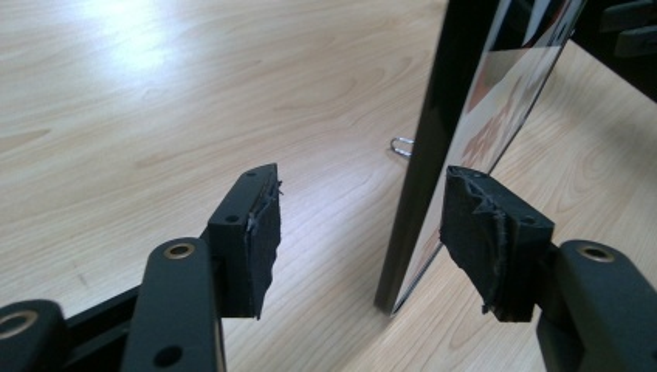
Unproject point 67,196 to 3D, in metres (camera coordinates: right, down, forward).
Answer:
(-0.164, 0.006, 0.209)

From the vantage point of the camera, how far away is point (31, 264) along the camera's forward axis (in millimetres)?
185

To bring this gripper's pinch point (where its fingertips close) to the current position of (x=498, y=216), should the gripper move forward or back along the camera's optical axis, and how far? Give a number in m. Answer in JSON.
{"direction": "back", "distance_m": 0.035}

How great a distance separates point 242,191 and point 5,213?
0.199 metres

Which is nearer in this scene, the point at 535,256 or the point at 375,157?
the point at 535,256

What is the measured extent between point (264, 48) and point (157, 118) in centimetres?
13.0

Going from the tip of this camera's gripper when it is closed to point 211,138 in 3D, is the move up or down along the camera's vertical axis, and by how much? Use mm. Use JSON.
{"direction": "up", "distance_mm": 39}

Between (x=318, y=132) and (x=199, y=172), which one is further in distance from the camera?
(x=318, y=132)

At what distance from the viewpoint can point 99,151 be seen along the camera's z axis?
0.230 metres

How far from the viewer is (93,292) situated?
0.186 metres

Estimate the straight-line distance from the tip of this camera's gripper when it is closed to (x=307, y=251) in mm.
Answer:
130

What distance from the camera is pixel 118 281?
0.192 m

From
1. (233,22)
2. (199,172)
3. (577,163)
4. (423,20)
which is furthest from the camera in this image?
(423,20)

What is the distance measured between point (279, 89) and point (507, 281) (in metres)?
0.270

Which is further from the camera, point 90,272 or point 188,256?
point 90,272

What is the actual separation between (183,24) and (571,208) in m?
0.415

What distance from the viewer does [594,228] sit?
0.320m

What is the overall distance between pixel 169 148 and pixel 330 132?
129mm

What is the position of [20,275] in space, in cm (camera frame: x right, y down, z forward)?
(-16.7, 4.8, 18.2)

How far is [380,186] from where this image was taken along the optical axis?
0.910 feet

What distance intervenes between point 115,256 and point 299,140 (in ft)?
0.505

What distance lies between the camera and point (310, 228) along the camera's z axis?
0.241m

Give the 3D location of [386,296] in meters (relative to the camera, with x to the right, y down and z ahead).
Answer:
(0.034, 0.064, 0.194)

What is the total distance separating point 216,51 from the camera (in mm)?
311

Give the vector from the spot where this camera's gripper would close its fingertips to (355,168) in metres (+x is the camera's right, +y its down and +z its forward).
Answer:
(0.013, -0.017, 0.169)

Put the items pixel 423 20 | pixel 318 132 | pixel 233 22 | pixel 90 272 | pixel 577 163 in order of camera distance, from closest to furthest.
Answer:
pixel 90 272 → pixel 318 132 → pixel 233 22 → pixel 577 163 → pixel 423 20

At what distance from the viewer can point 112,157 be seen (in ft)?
0.755
